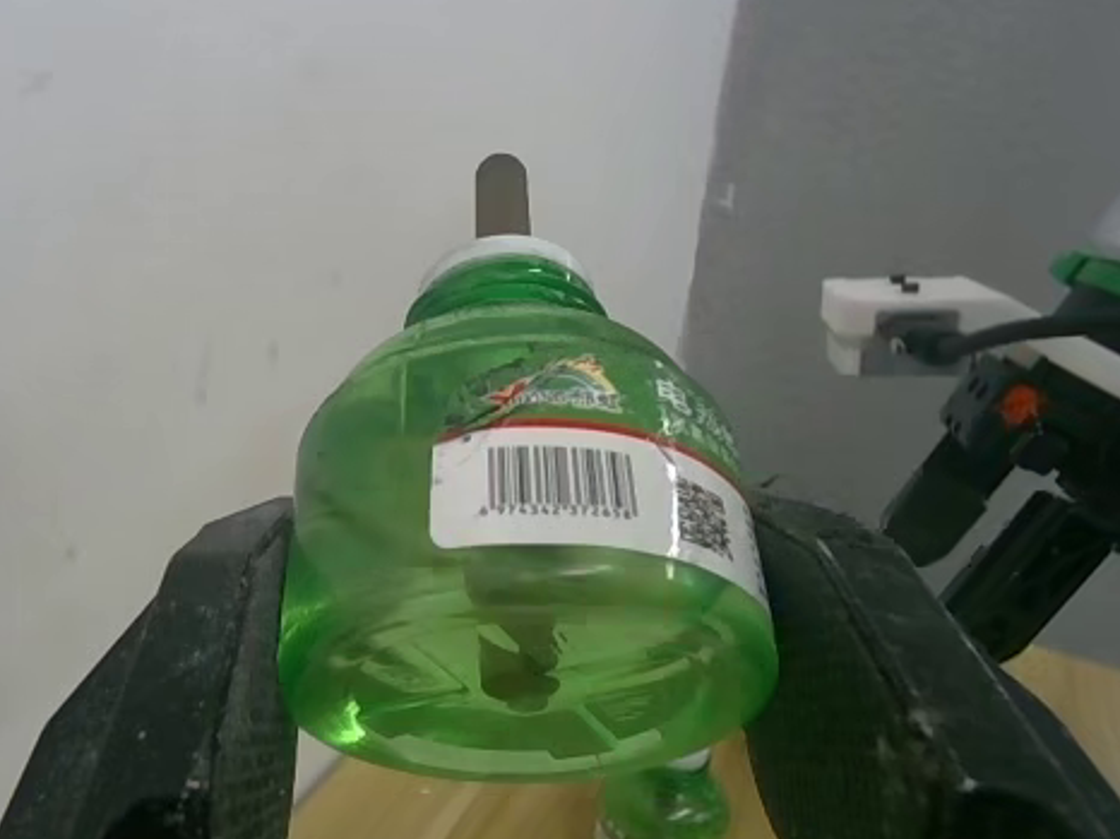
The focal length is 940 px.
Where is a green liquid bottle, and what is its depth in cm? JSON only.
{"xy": [527, 573], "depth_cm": 7.0}
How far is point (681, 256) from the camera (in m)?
0.654
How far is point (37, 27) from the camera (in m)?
0.227
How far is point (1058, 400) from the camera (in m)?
0.226
